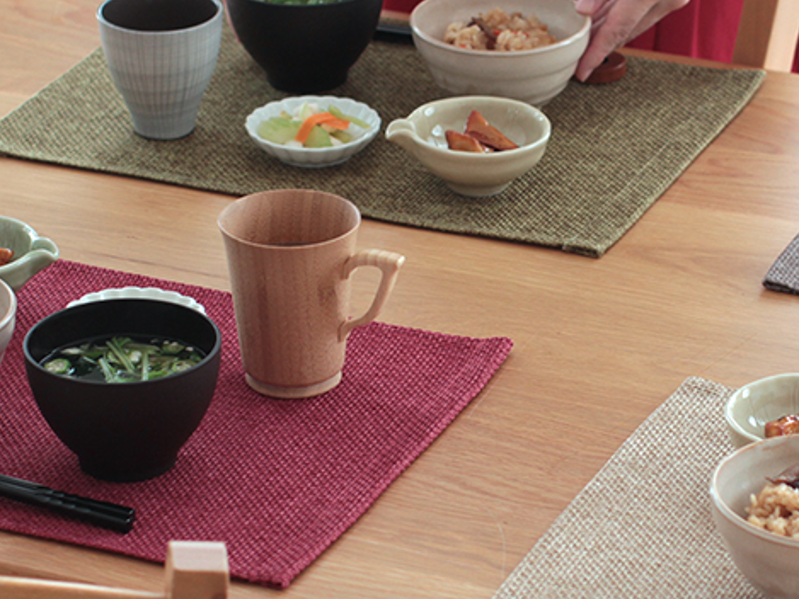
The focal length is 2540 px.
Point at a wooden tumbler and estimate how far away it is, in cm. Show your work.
Pixel: (297, 286)
Edges: (297, 189), (297, 397)
Size in pixels = 397 - 189 = 208 px
Real size ≈ 12.0 cm
Depth = focal length * real size / size in pixels = 2540 * 12.0 / 208 = 146.5 cm
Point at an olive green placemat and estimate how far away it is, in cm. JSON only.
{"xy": [389, 181], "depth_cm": 174.1}
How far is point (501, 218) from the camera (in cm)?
168.1
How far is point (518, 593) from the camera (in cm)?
130.6
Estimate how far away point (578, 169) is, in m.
1.748
